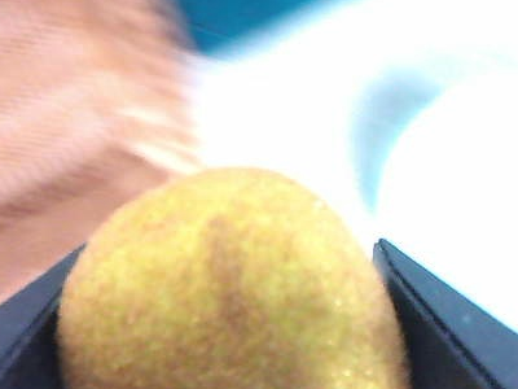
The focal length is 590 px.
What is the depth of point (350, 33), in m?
0.297
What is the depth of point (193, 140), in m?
0.223
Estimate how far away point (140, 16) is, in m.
0.218
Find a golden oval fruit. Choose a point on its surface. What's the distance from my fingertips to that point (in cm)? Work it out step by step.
Where the fingertips would meet: at (242, 259), depth ≈ 12.3 cm
Golden oval fruit: at (236, 304), depth ≈ 8.2 cm
Forward = object depth - fingertip depth = 8.2 - 12.3 = -4.1 cm
Right of the fingertips ≈ -0.1 cm
Down from the fingertips ≈ -0.4 cm
Distance = √(forward² + right² + down²) = √((-4.1)² + (-0.1)² + (-0.4)²) = 4.1 cm
